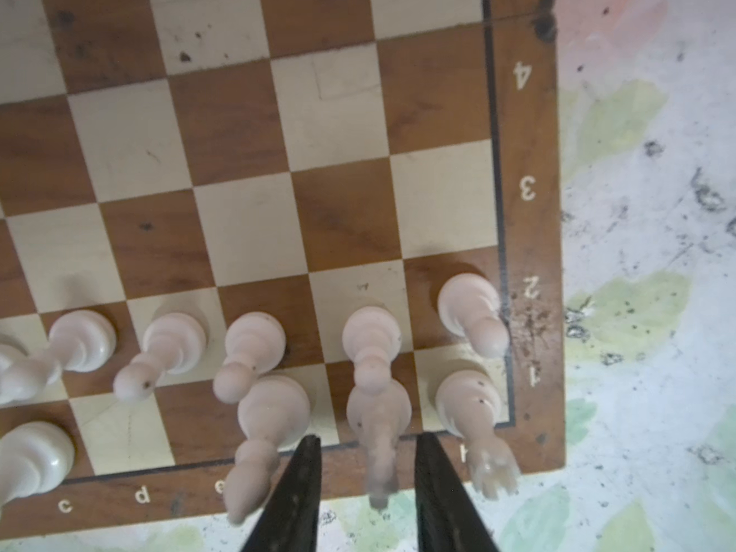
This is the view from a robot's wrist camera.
If the image were rotated 180 degrees, which side would the white chessman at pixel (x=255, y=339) be on, left or right?
Right.
Would you need to add to the board at pixel (x=218, y=122)'s x-coordinate to reach the centre's x?
Yes.
Would turning the camera right reduce the error in centring the board at pixel (x=218, y=122)?
No.
